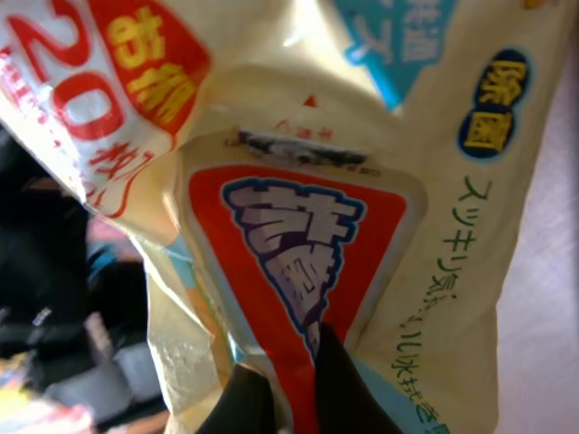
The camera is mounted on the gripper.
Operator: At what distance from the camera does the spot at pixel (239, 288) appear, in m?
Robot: 0.074
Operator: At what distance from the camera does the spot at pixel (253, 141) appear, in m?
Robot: 0.074
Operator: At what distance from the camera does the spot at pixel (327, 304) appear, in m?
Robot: 0.079
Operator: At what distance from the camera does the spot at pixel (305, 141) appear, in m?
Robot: 0.074
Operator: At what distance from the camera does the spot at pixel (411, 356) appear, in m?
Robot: 0.093
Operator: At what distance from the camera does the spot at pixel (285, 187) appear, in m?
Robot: 0.075
